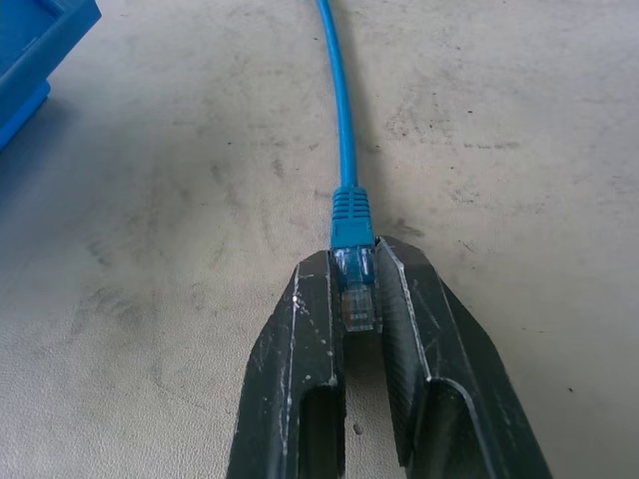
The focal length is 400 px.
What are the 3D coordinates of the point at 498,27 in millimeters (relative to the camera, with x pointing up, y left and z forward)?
(88, -74, 161)

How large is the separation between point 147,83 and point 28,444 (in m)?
0.118

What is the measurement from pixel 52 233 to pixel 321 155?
0.080 m

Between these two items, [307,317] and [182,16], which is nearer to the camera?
[307,317]

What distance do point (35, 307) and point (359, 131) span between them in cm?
10.4

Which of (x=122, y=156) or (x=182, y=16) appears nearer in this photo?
(x=122, y=156)

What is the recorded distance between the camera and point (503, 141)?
126 mm

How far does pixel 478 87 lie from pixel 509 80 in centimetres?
1.3

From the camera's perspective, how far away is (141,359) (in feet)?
0.292

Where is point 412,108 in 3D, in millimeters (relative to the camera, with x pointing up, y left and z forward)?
(46, -32, 135)

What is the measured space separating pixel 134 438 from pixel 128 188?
7.0cm

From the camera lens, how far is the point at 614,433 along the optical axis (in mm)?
81

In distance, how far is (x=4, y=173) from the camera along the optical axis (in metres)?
0.120

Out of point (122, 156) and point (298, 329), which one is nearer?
point (298, 329)

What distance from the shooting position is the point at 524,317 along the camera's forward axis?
3.70 inches

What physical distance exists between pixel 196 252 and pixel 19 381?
0.156 feet

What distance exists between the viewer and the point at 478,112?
0.439 feet

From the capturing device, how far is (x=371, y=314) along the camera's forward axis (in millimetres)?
88

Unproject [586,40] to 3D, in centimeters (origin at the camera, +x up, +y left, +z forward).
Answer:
(8.0, -10.6, 15.5)

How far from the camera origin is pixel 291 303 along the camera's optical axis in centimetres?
7.6

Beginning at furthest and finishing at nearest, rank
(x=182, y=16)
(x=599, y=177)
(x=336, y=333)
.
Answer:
(x=182, y=16)
(x=599, y=177)
(x=336, y=333)

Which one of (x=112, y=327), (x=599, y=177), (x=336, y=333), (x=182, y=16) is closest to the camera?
(x=336, y=333)

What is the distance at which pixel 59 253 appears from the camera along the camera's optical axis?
0.105m
